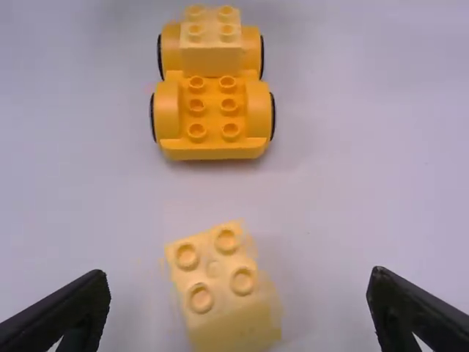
| the loose yellow block at (227,298) relative offset (hand frame) | Left: 0.3 cm, down: 0.7 cm, forward: 0.0 cm |
| end effector aim correction toward the yellow brick at (211,50) | Left: 1.3 cm, up: 6.8 cm |
| axial distance tip to the yellow brick at (211,50) | 8.7 cm |
